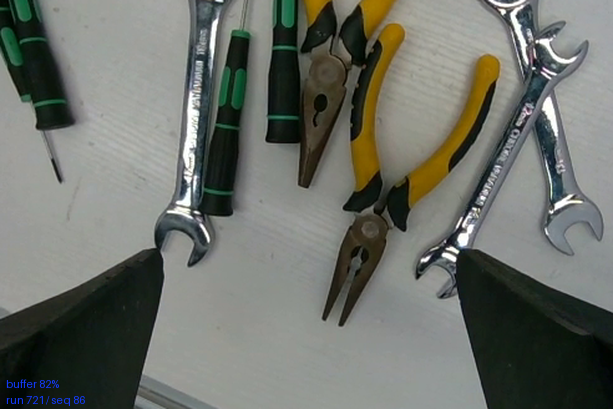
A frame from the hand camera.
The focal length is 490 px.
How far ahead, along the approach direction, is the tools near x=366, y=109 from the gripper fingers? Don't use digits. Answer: eleven centimetres
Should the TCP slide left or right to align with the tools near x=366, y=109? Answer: right
